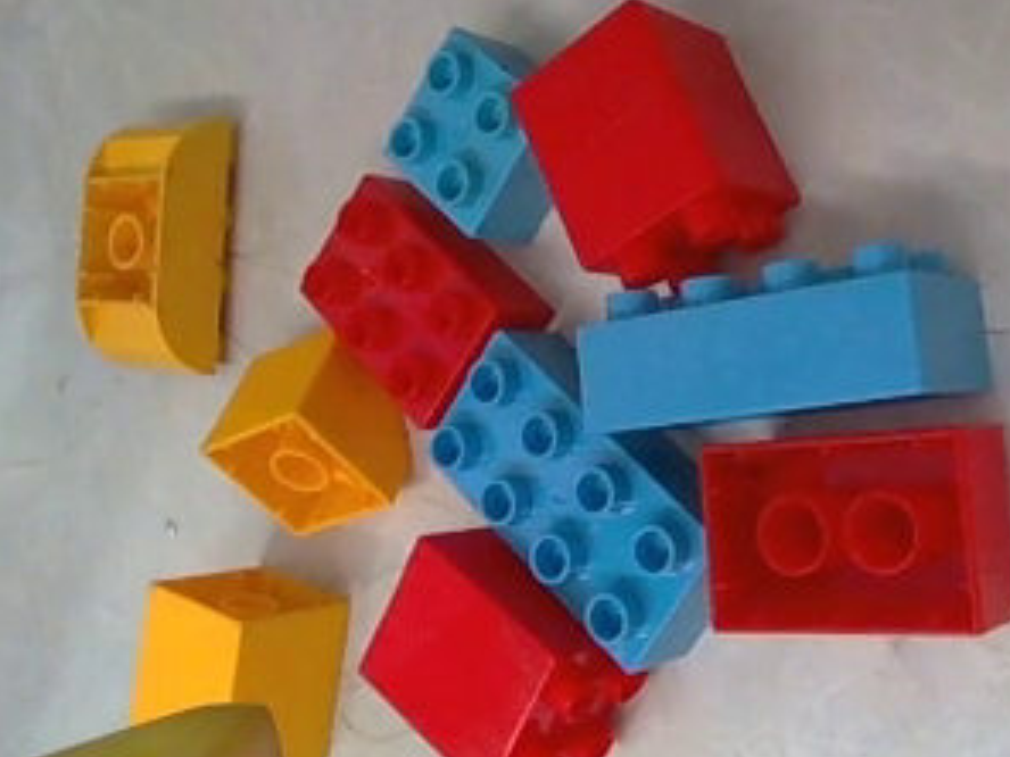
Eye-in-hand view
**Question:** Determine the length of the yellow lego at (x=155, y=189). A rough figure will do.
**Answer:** 2 inches

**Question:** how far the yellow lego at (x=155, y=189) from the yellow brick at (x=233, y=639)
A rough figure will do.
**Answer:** 4 inches

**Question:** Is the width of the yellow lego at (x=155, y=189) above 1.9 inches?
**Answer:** No

